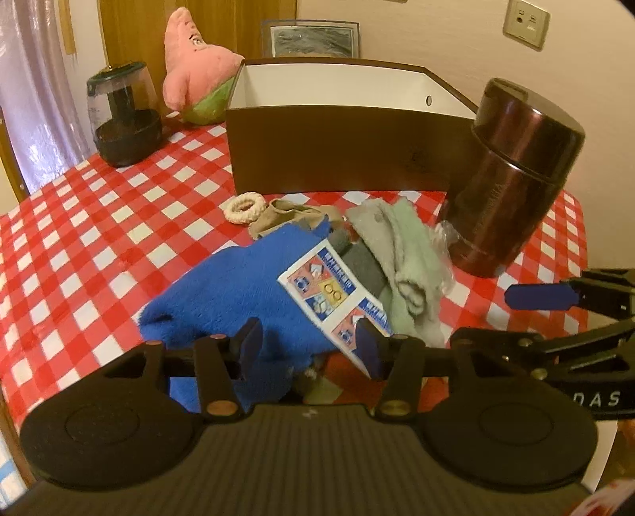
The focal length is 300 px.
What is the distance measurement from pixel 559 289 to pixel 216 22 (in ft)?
2.329

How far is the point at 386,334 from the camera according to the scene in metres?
0.209

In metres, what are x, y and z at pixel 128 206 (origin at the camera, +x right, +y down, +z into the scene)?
(-0.246, -0.062, 0.345)

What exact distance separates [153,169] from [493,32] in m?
0.662

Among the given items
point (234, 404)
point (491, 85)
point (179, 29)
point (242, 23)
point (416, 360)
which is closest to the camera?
point (234, 404)

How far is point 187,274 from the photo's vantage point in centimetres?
22.2

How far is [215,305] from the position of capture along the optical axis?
19.0 centimetres

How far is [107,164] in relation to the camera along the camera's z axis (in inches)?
16.15

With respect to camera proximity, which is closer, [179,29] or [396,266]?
[396,266]

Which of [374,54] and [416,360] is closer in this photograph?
[416,360]

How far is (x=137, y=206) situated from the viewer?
344 mm

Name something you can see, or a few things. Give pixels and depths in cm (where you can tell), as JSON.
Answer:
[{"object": "blue fleece cloth", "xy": [238, 294], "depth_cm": 20.0}, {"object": "dark brown canister", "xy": [508, 179], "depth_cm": 20.5}, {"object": "pink star plush", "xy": [195, 68], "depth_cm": 39.8}, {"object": "beige cloth", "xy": [286, 214]}, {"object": "dark jar", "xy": [123, 115], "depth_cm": 35.8}, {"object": "printed label", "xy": [330, 298], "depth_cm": 21.3}]

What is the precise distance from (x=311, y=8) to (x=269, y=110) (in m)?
0.570

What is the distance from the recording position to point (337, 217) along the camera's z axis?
0.318 metres

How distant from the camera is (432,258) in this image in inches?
9.73

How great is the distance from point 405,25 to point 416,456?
704 millimetres

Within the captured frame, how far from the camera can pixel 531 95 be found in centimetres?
18.8

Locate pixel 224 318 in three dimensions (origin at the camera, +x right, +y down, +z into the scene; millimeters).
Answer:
(-56, 44, 186)
